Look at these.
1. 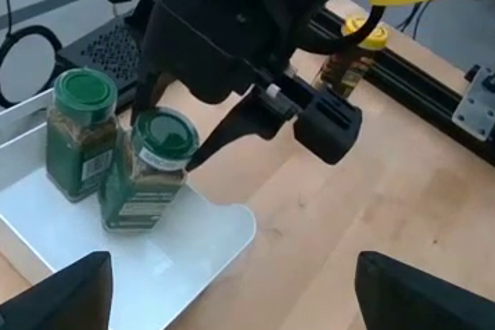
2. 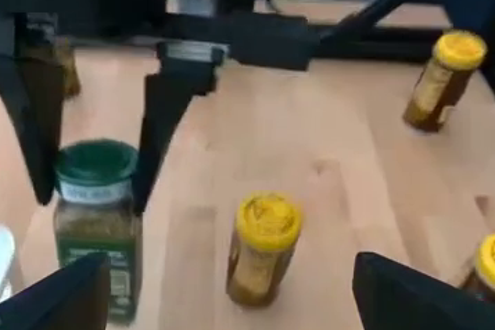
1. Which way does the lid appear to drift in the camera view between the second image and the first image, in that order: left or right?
Left
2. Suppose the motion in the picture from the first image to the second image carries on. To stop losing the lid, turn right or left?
Right
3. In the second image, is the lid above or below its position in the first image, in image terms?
Below
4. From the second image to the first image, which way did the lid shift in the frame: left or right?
Left
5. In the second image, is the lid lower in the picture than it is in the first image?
Yes
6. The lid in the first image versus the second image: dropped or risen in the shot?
Risen
